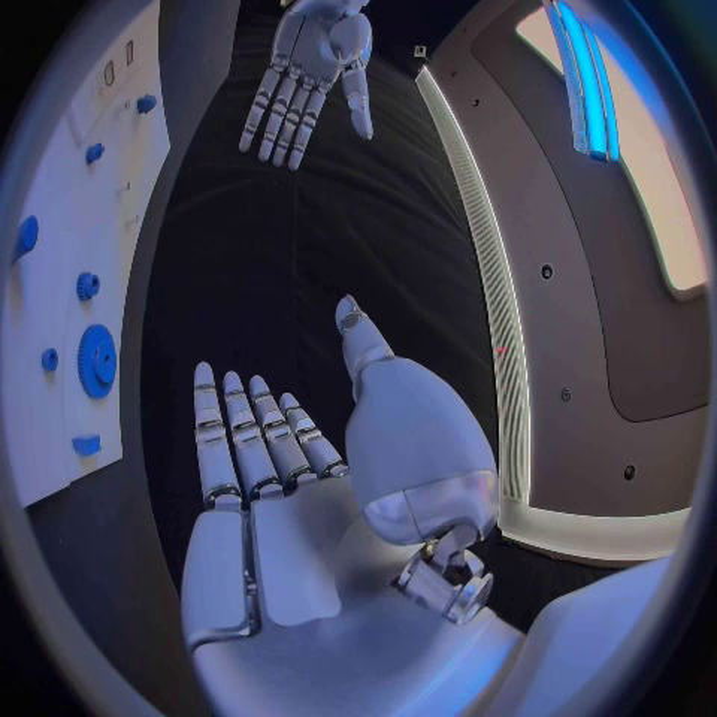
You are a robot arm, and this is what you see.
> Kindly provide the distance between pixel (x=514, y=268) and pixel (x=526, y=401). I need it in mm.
About 693 millimetres.
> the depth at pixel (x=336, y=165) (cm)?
About 81.1 centimetres.
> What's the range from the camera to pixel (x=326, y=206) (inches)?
About 29.7 inches.
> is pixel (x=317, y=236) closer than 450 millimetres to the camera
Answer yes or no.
No.
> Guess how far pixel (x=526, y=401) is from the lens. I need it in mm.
About 963 millimetres.
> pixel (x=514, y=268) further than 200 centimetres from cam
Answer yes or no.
No.
